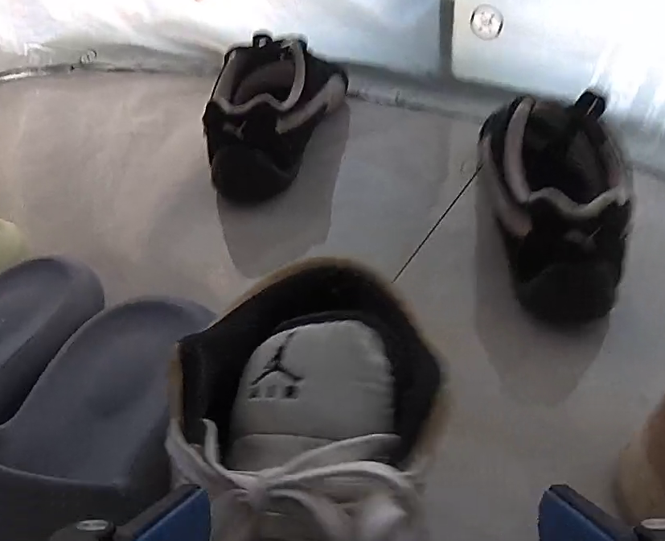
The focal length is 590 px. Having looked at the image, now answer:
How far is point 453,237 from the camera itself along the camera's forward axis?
407 mm

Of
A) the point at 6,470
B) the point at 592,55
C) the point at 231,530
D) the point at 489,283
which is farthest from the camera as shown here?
the point at 592,55

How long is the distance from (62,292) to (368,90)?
398 mm

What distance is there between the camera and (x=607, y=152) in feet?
1.094

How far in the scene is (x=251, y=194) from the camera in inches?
17.57

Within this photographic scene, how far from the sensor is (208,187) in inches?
19.10

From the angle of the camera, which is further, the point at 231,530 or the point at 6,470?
the point at 6,470

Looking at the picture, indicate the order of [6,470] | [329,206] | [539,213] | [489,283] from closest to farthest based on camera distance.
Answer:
[6,470] < [539,213] < [489,283] < [329,206]

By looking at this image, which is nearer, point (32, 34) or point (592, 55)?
point (592, 55)

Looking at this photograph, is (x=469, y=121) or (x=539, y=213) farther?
(x=469, y=121)

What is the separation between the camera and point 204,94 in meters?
0.655

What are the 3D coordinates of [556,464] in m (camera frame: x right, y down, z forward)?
(0.107, 0.091, 0.264)

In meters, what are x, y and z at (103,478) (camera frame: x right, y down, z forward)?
(-0.100, 0.086, 0.235)

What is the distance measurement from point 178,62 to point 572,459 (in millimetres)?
677

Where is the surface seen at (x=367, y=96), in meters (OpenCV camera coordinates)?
(0.035, -0.182, 0.610)

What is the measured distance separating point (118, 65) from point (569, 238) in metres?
0.710

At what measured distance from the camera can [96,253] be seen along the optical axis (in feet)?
1.407

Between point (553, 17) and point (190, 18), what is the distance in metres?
0.443

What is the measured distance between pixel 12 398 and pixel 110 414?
0.069 meters

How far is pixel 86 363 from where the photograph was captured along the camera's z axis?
0.292m

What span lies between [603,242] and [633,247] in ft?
0.399

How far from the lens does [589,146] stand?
33.9 cm

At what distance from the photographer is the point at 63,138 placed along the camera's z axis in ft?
2.012
